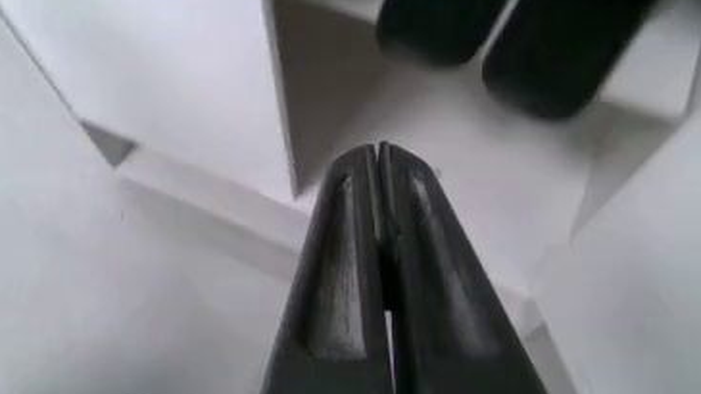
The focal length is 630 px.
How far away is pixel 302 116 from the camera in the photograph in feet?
2.308

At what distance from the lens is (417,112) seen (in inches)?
27.70

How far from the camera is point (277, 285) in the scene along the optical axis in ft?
2.465

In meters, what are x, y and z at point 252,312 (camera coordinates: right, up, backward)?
(-0.119, -0.138, -0.753)

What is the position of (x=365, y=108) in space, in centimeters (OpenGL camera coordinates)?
(1.6, 10.0, -70.8)

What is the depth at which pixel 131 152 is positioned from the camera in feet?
2.642

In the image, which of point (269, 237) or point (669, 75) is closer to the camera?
point (669, 75)

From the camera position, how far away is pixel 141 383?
0.728m

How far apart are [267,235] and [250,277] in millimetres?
55

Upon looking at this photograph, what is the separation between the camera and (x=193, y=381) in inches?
28.66

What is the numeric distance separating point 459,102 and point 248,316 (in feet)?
1.150

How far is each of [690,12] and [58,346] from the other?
728 mm

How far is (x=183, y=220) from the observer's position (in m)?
0.778

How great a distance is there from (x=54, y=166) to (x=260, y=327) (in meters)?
0.364

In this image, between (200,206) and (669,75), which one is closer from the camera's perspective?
(669,75)

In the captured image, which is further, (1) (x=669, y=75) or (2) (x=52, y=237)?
(2) (x=52, y=237)

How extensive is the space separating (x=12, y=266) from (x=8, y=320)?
0.223 feet

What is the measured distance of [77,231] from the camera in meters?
0.792

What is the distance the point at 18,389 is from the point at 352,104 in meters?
0.517

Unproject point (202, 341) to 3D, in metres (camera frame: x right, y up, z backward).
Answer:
(-0.177, -0.171, -0.741)

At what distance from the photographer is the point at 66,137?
845 mm
